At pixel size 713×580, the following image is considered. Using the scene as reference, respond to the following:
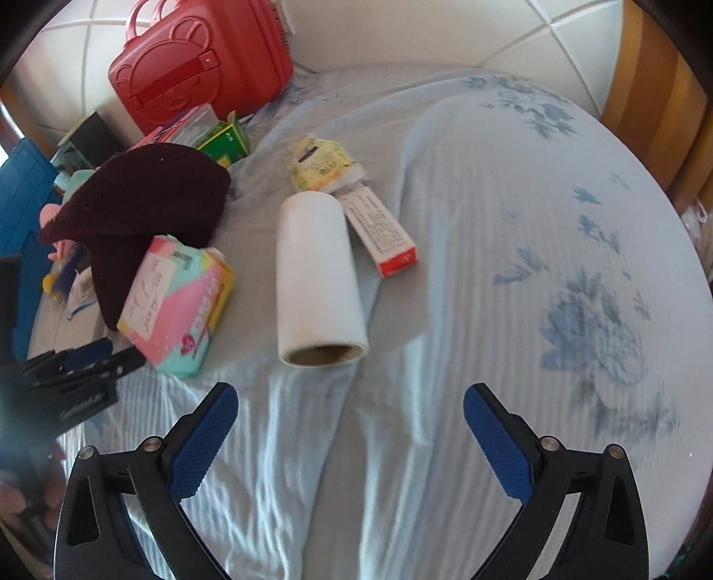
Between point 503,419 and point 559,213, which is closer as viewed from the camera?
point 503,419

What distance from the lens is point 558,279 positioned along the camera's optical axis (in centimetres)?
14.6

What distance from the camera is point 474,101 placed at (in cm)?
24.5

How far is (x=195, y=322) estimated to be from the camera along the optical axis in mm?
150

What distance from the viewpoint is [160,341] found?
0.454 ft

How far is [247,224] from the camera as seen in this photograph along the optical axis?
20.7 cm

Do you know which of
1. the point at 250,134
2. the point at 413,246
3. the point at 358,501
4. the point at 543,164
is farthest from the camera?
the point at 250,134

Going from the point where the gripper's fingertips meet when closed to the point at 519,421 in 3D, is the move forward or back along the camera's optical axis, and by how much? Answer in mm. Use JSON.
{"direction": "back", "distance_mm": 58}

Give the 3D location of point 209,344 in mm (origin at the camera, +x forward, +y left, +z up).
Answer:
(168, 97, -27)

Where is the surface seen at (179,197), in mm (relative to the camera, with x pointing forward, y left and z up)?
(168, 131, 82)

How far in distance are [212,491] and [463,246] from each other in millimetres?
227

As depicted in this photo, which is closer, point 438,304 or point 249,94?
point 438,304

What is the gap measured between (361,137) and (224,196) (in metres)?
0.139

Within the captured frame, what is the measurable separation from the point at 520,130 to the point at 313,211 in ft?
0.836

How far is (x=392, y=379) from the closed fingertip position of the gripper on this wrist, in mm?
24

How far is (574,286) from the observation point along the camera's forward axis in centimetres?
14.1

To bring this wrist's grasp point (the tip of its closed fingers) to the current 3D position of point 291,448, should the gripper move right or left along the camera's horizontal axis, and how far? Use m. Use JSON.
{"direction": "left", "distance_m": 0.034}

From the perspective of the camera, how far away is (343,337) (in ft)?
0.392

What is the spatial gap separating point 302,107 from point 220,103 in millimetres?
115

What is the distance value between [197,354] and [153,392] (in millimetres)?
62

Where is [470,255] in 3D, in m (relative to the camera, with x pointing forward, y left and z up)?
(0.164, -0.076, 0.031)

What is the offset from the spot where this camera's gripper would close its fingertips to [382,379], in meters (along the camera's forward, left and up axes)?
(0.013, -0.015, -0.003)

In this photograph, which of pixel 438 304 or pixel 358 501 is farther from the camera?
pixel 438 304

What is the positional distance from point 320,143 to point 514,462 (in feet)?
0.744

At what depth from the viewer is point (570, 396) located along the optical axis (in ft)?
0.382

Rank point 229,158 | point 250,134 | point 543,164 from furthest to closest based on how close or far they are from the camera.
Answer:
1. point 250,134
2. point 229,158
3. point 543,164

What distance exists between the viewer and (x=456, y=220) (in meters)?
0.176
